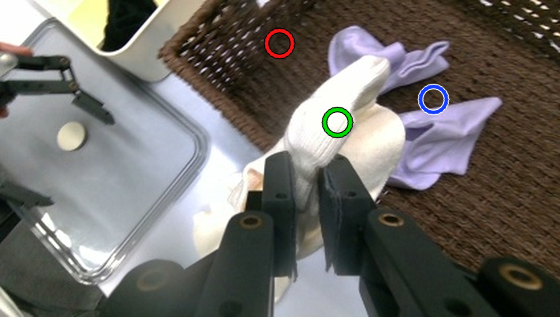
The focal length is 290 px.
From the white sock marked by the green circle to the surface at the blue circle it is 24 centimetres.
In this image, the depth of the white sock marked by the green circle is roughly 10 centimetres.
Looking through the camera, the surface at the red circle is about 32 centimetres away.
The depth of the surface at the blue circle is 29 centimetres.
